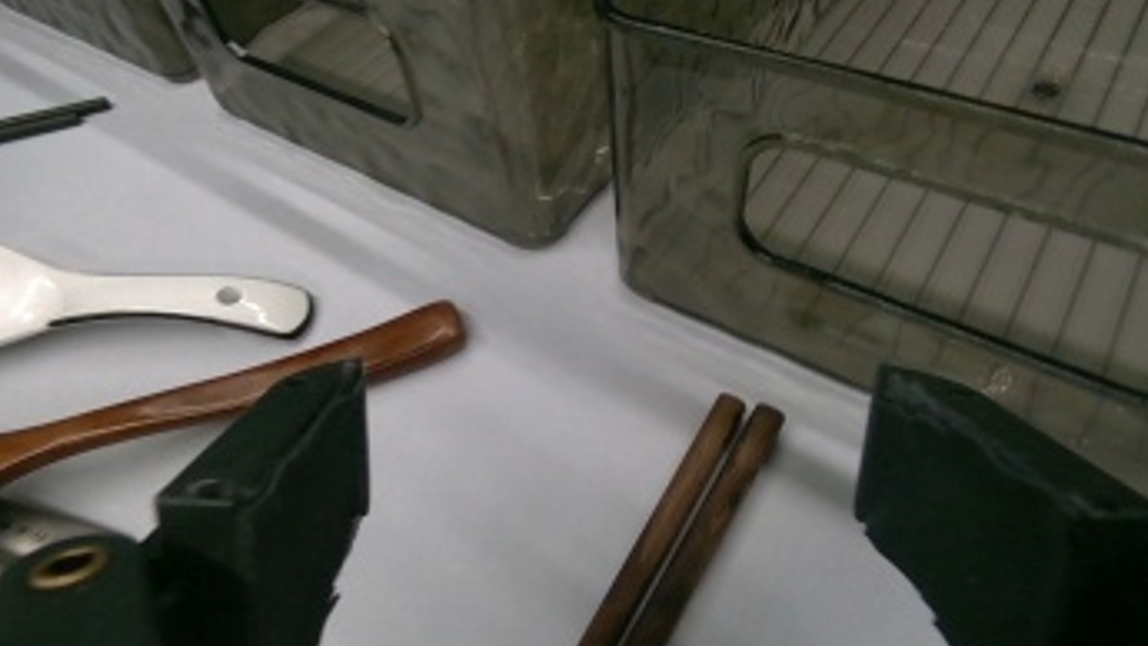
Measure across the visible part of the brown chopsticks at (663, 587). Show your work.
Actual span ~ 1.3 cm
Edge pixels: (625, 566), (686, 600)
Span in pixels = sqrt((686 - 625)**2 + (600 - 566)**2) = 70 px
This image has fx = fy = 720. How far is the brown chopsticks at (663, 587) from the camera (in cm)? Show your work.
Distance = focal length * actual span / span in pixels = 720 * 1.3 / 70 = 13.4 cm
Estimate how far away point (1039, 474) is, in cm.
6.7
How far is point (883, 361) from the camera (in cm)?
15.2
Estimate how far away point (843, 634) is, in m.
0.135
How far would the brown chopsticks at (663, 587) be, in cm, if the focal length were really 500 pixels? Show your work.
Distance = focal length * actual span / span in pixels = 500 * 1.3 / 70 = 9.3 cm
